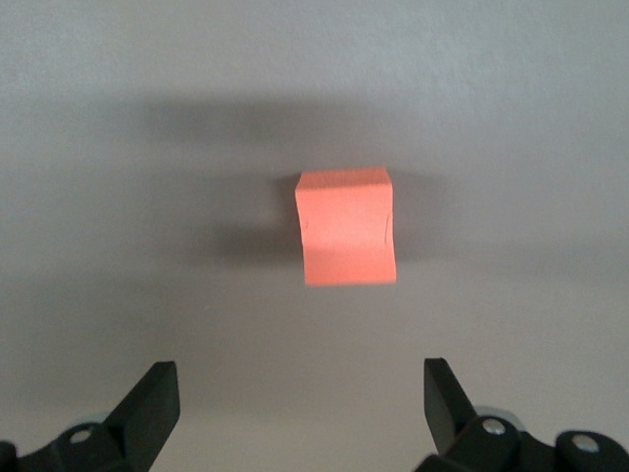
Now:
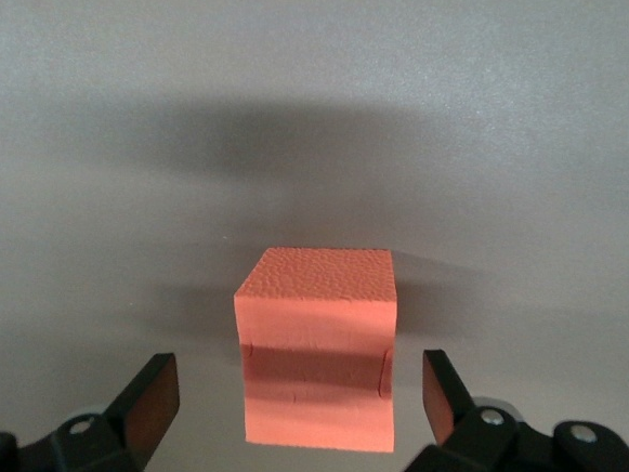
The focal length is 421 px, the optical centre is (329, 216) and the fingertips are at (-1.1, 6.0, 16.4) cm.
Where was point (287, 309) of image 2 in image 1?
[328, 197]
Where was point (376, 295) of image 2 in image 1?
[379, 182]
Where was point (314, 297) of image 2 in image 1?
[344, 189]
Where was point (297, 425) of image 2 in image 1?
[338, 273]
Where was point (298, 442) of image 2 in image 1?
[339, 279]
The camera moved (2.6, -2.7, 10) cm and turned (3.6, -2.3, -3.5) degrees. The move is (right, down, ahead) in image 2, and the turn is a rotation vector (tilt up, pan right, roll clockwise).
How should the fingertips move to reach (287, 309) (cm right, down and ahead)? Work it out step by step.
Match in image 1: (328, 197)
Lens distortion: small
Without the rotation = (328, 197) rotated by (-3.6, 2.3, 3.5) degrees = (345, 224)
Shift in y = 224 - 309 = -85 px
Pixels from centre = 224 - 216 = 8 px
Depth = (focal length × move down - pixels from centre × move ahead) / shift = (421 × (-2.7) - 8 × 10) / (-85) = (-1136.7 - 80) / (-85) = -1216.7 / (-85) = 14.3 cm
Right of the camera = (x - centre x) × depth / focal length = (287 - 329) × 14.3 / 421 = -1.4 cm
Down from the camera = (y - centre y) × depth / focal length = (309 - 216) × 14.3 / 421 = 3.2 cm
From the fingertips = (right, down, depth) - fingertips = (-1.4, 3.2, 14.3) - (-1.1, 6.0, 16.4) = (-0.3, -2.8, -2.1) cm
Between the fingers? no
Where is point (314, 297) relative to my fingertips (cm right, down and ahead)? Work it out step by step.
Match in image 1: (344, 189)
Lens distortion: small
Without the rotation = (344, 189) rotated by (-3.6, 2.3, 3.5) degrees = (362, 217)
Shift in y = 217 - 297 = -80 px
Pixels from centre = 217 - 216 = 1 px
Depth = (focal length × move down - pixels from centre × move ahead) / shift = (421 × (-2.7) - 1 × 10) / (-80) = (-1136.7 - 10) / (-80) = -1146.7 / (-80) = 14.3 cm
Right of the camera = (x - centre x) × depth / focal length = (314 - 329) × 14.3 / 421 = -0.5 cm
Down from the camera = (y - centre y) × depth / focal length = (297 - 216) × 14.3 / 421 = 2.8 cm
From the fingertips = (right, down, depth) - fingertips = (-0.5, 2.8, 14.3) - (-1.1, 6.0, 16.4) = (0.6, -3.2, -2.1) cm
Between the fingers? no
